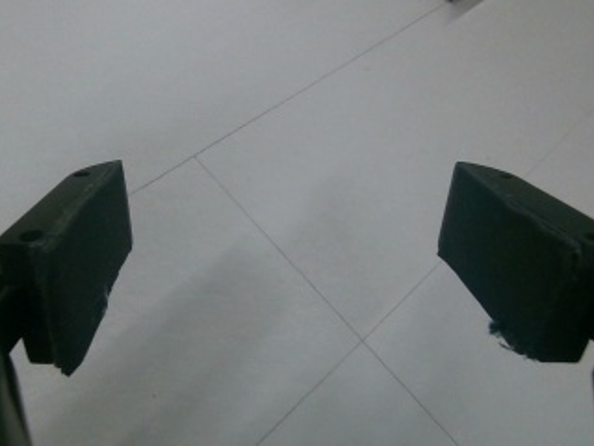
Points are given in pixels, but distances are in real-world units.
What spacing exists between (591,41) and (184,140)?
0.225m

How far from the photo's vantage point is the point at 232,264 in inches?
5.49

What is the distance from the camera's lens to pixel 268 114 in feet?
0.566

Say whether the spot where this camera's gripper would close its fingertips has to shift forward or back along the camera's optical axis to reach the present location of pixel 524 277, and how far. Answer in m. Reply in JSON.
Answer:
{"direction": "back", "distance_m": 0.030}

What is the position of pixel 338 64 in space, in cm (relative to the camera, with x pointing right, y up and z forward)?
(1.9, 7.5, 19.3)

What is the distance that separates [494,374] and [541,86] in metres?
0.147

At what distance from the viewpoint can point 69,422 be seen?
0.357 feet

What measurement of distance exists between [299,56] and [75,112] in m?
0.103

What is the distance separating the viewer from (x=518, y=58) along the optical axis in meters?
0.215

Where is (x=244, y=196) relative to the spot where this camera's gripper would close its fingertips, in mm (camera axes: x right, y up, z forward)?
(-16, 6, 45)

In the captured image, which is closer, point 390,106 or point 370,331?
point 370,331

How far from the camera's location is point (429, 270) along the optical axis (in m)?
0.152

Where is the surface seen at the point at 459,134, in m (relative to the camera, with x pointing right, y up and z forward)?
(0.071, 0.039, 0.185)

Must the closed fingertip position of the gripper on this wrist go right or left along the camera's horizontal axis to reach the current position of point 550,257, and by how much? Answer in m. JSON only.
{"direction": "right", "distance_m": 0.048}

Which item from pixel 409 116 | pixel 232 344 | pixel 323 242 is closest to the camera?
pixel 232 344

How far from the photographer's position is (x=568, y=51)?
0.736 ft

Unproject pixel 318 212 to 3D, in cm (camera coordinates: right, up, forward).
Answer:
(0.8, 0.4, 15.5)

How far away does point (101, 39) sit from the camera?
0.176m

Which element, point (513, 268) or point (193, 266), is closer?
point (513, 268)

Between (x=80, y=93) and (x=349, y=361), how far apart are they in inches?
5.87

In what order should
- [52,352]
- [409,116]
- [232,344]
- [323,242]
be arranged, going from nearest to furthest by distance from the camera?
[52,352]
[232,344]
[323,242]
[409,116]

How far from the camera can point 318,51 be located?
0.640ft

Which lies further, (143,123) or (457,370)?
(143,123)

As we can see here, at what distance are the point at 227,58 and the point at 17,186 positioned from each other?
0.104 meters

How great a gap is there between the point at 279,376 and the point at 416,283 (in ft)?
0.195

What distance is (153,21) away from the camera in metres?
0.187

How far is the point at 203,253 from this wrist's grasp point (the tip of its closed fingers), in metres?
0.045
